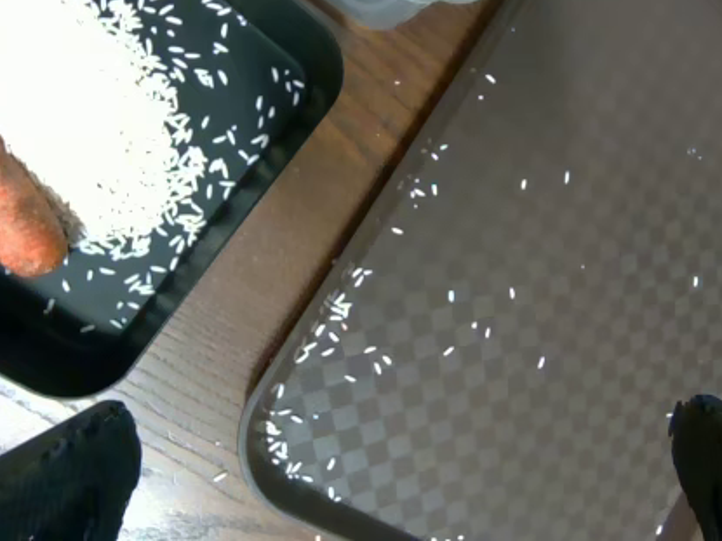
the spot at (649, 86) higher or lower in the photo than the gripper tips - Higher
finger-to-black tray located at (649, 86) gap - 31.5 cm
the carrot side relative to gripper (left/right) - Left
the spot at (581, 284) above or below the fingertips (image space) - Above
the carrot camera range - 21.8 cm
